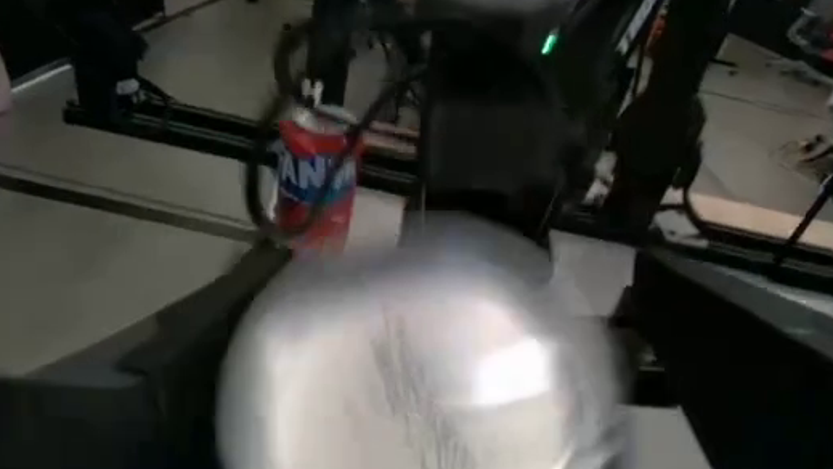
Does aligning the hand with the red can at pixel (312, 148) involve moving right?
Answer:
No
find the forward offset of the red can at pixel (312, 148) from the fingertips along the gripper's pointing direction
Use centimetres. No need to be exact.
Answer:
28 cm
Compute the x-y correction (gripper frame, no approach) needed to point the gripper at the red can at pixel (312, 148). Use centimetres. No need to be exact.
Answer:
Left: 9 cm, down: 5 cm
